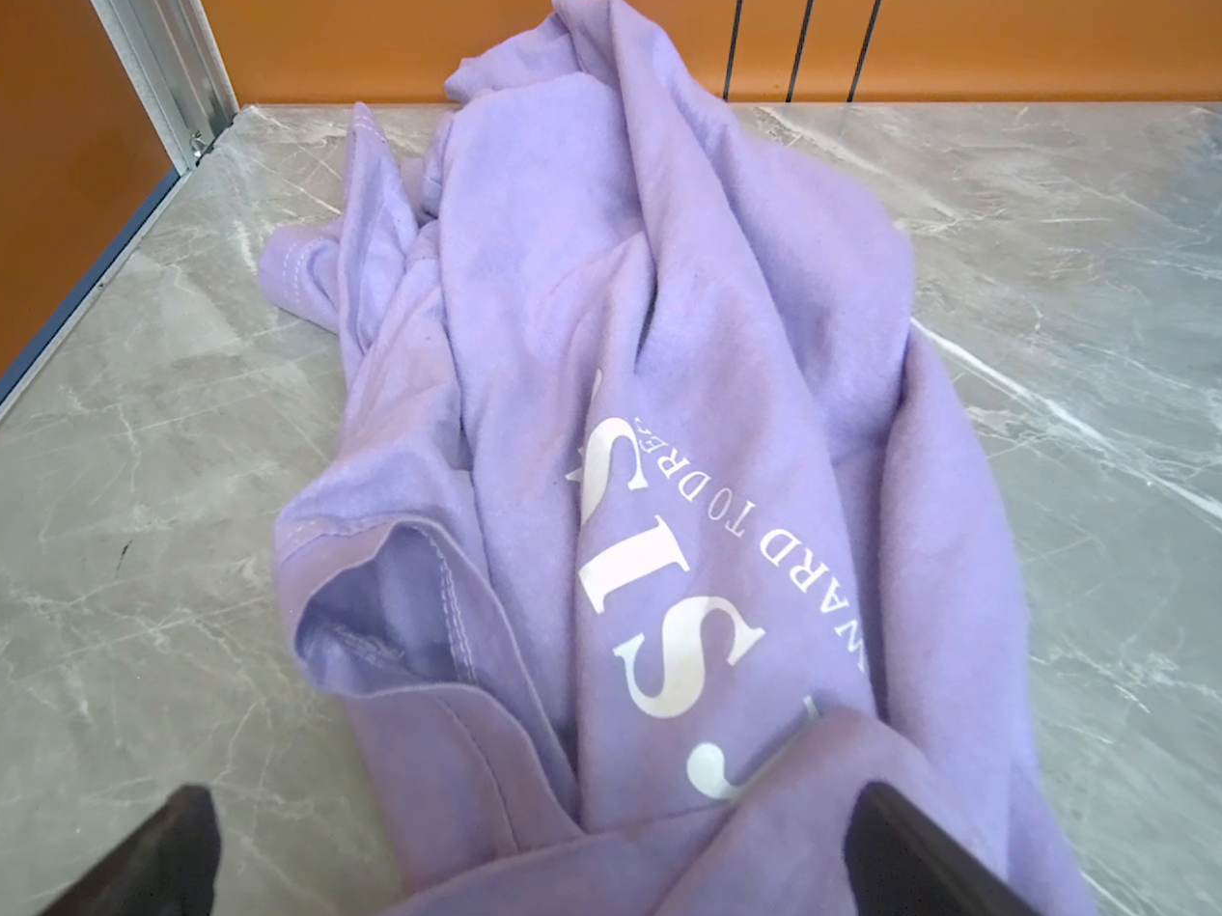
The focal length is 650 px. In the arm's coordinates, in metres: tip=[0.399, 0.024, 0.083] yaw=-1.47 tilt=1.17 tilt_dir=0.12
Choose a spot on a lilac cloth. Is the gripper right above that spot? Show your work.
Lilac cloth: pixel (652, 589)
Going straight down, the gripper lands at: (547, 884)
Gap right in the image ~ 0.027 m
Gap up in the image ~ 0.058 m
Image right, in the arm's axes = (cos(yaw), sin(yaw)) = (cos(-1.47), sin(-1.47)) = (0.101, -0.995)
Image up, in the arm's axes = (-sin(yaw), cos(yaw)) = (0.995, 0.101)
Move = gap right * image right + gap up * image up = 0.027 * (0.101, -0.995) + 0.058 * (0.995, 0.101) = (0.060, -0.021) m
Goal = tip + move = (0.399, 0.024) + (0.060, -0.021) = (0.459, 0.003) m
Length of the move = sqrt(0.060**2 + (-0.021)**2) = 0.064 m
Lined up (within 0.02 m)? 0.064 >= 0.02, so no
